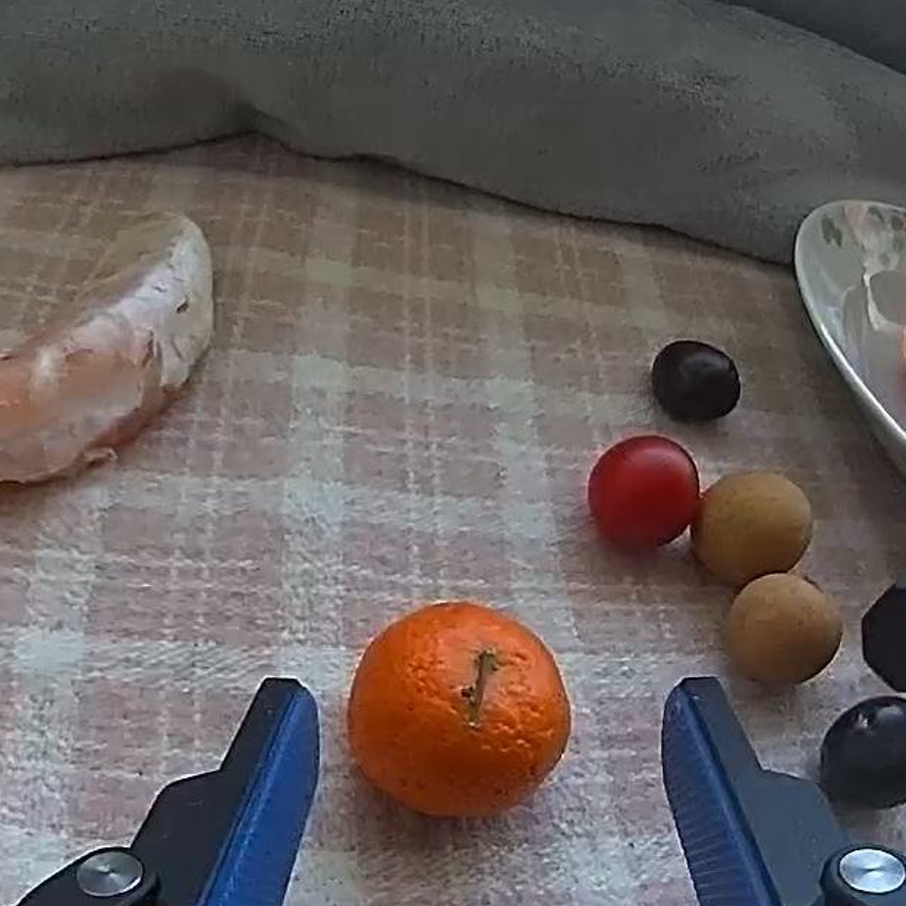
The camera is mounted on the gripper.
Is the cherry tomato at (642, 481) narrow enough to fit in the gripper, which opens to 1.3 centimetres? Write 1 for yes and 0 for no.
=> 0
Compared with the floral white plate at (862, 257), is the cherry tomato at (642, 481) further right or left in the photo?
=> Left
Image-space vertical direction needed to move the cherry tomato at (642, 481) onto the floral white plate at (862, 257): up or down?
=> Up
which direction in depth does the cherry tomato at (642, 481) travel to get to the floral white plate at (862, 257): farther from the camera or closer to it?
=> Farther
